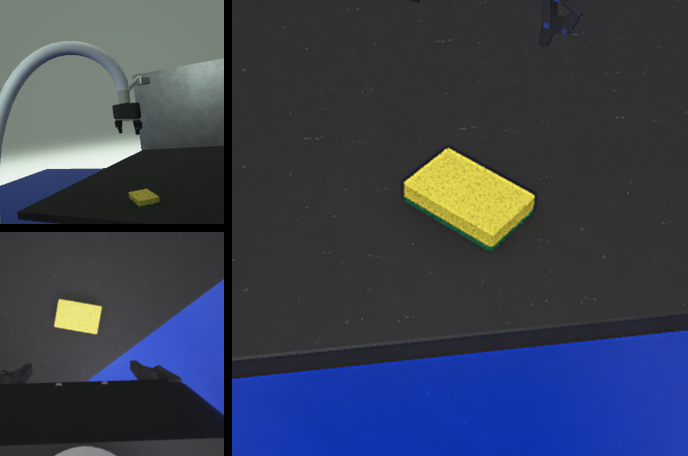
Point <110, 375> and the sponge at <77, 316>: which is further from the camera? Reply in plain English.
The more distant is point <110, 375>.

What depth would a depth sensor at the camera report for point <95, 241>? Reply in plain English.
Point <95, 241> sits about 33 cm away.

how far away is point <51, 352> from the camera in this shot
Reply in plain English.
40 cm.

